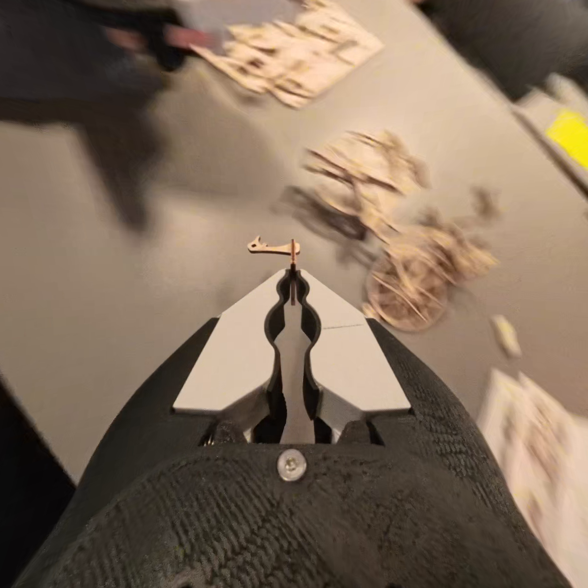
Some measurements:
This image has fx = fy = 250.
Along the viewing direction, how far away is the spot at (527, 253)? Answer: approx. 27.5 centimeters
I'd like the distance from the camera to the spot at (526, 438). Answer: approx. 20.9 centimeters
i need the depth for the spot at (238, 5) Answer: approx. 13.5 centimeters
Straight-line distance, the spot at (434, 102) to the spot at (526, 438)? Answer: approx. 37.2 centimeters
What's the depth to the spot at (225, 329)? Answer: approx. 9.1 centimeters
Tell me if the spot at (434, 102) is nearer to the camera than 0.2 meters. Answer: no
